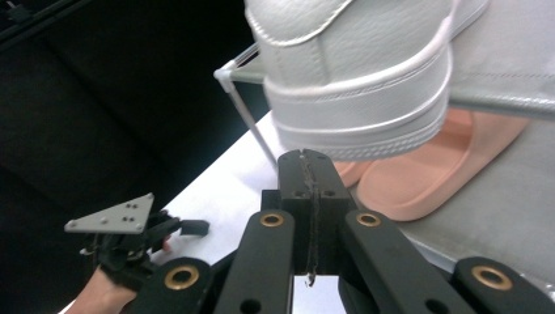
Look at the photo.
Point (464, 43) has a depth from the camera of 188 millimetres.
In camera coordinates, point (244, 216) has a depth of 427 millimetres.
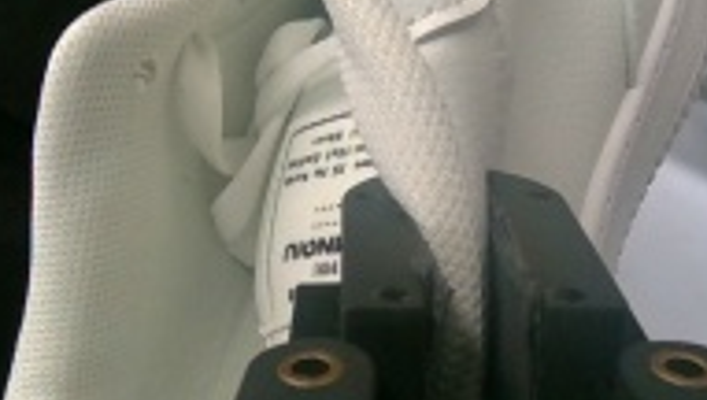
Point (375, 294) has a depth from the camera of 81 millimetres.
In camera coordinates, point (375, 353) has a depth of 80 millimetres.
